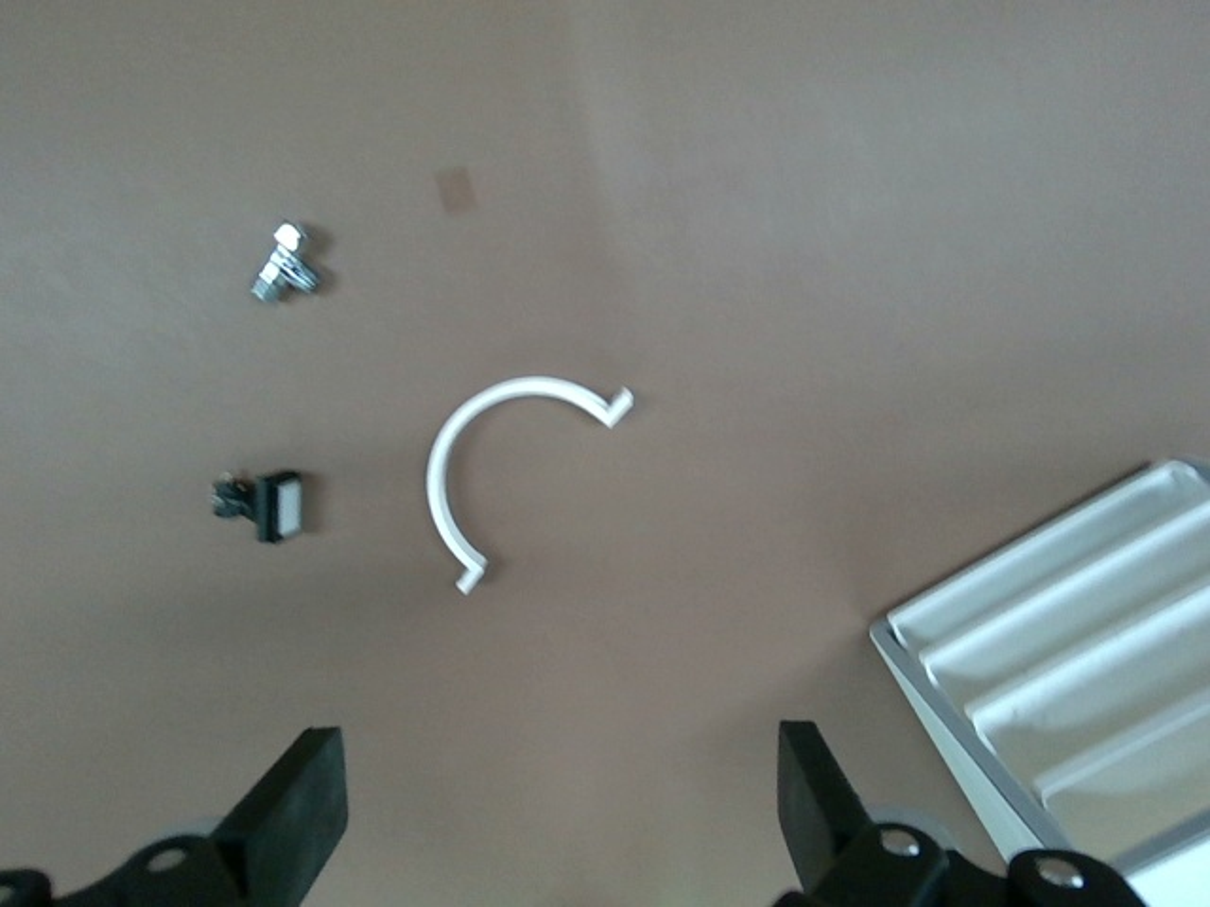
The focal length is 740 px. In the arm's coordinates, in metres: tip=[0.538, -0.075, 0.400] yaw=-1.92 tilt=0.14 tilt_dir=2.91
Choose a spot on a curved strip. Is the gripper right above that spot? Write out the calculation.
Curved strip: at (607, 410)
Going straight down, the gripper lands at: (588, 421)
Gap right in the picture ≈ 0.015 m
Gap up in the picture ≈ 0.011 m
Picture right, in the arm's axes = (cos(yaw), sin(yaw)) = (cos(-1.92), sin(-1.92)) = (-0.342, -0.940)
Picture up, in the arm's axes = (-sin(yaw), cos(yaw)) = (0.940, -0.342)
Move = gap right × picture right + gap up × picture up = 0.015 × (-0.342, -0.940) + 0.011 × (0.940, -0.342) = (0.005, -0.018) m
New position = tip + move = (0.538, -0.075) + (0.005, -0.018) = (0.543, -0.093) m
Length of the move = √(0.005² + (-0.018)²) = 0.019 m
Lined up (within 0.02 m)? 0.019 < 0.02, so yes
